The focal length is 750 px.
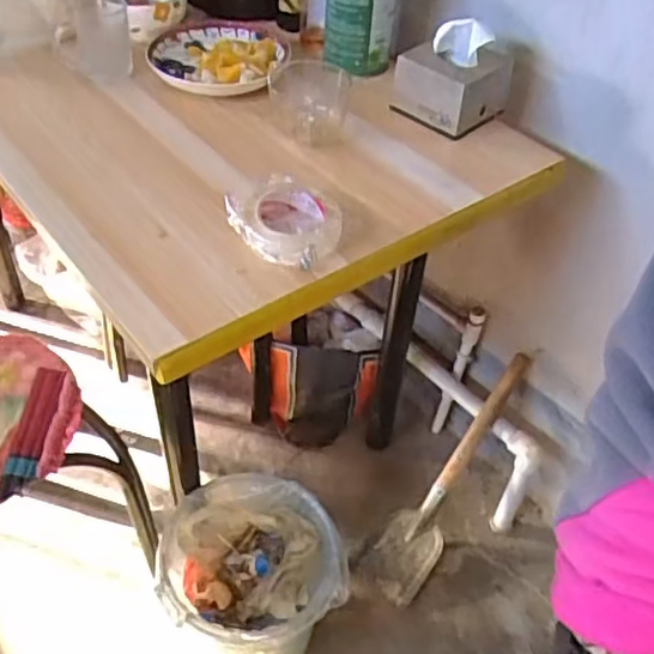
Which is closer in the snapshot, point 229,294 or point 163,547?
point 229,294

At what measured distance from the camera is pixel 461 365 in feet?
4.41

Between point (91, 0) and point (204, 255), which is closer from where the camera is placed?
point (204, 255)

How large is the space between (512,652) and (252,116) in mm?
896

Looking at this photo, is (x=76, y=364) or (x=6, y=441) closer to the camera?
(x=6, y=441)

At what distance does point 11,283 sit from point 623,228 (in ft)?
3.94

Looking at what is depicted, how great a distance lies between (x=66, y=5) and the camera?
99.9 cm

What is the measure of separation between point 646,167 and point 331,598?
70.5 centimetres

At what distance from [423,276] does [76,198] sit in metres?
0.62

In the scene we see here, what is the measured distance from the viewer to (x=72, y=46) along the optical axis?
97.2 cm

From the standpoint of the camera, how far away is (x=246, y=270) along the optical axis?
0.77 m

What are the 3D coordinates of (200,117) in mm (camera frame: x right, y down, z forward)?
(-161, -267, 944)

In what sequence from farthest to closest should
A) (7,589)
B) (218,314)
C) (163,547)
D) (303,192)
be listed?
1. (7,589)
2. (163,547)
3. (303,192)
4. (218,314)

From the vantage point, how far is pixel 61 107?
0.93 meters

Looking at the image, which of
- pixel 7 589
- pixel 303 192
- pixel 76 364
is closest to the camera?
pixel 303 192

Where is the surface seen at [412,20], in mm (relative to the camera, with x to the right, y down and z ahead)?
(118, -426, 1038)

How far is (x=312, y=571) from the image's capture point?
108.3 centimetres

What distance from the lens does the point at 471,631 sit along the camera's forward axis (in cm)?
124.3

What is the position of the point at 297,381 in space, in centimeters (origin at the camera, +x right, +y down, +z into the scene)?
(-5.5, 10.0, 138.8)

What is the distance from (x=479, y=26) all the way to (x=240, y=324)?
53.3 cm

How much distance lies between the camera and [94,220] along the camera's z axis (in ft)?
2.57

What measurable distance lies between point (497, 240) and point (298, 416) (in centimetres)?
51.0

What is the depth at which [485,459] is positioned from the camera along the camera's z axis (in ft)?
4.63
